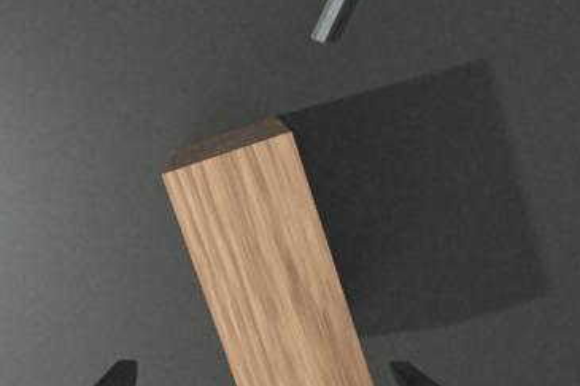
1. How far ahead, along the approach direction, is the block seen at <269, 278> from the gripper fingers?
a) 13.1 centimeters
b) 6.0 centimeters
b) 6.0 centimeters
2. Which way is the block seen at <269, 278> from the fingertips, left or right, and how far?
0.7 centimeters right
